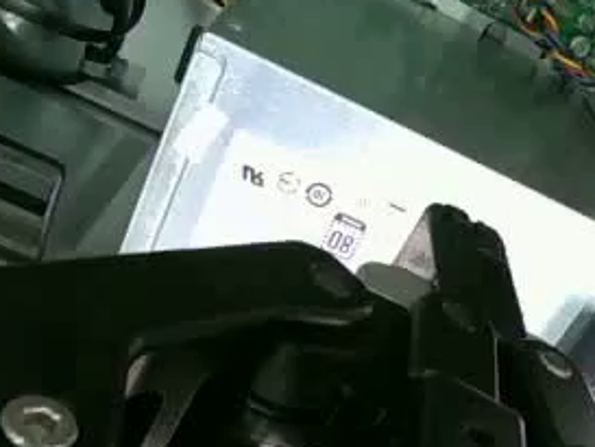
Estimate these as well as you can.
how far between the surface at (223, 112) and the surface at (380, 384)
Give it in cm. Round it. 12 cm
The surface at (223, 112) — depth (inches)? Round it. 8 in
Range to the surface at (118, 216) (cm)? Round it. 31 cm
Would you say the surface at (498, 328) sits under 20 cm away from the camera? Yep
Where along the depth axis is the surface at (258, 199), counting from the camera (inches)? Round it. 9 in
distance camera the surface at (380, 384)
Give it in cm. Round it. 11 cm
